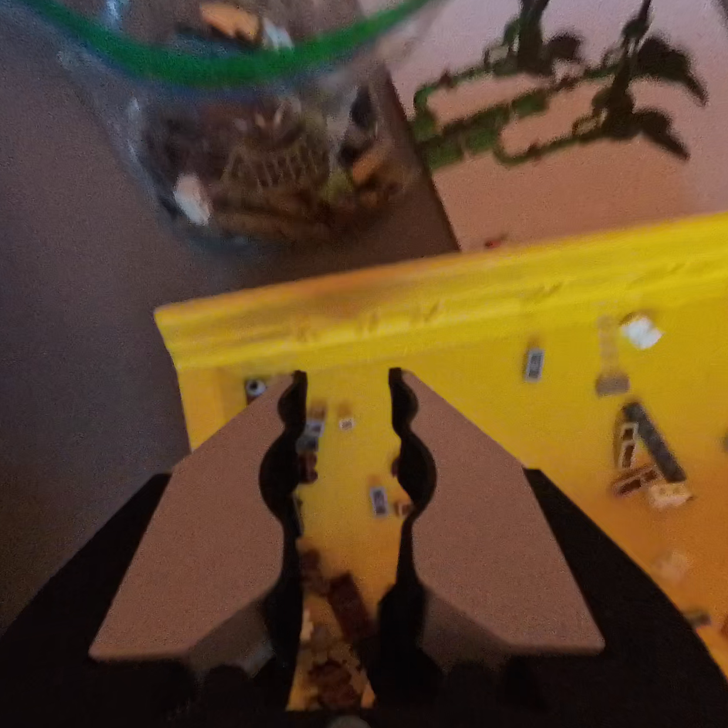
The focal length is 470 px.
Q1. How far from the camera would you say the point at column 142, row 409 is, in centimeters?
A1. The camera is 23.9 centimeters from the point at column 142, row 409.

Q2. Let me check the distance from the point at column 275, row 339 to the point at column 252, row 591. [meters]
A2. It comes to 0.125 meters.

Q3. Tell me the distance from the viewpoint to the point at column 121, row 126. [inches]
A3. The point at column 121, row 126 sits about 8.6 inches away.

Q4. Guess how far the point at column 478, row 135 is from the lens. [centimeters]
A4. That's 26.5 centimeters.

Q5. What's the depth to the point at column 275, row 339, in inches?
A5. About 7.2 inches.

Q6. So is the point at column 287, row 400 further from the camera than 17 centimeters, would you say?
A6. No

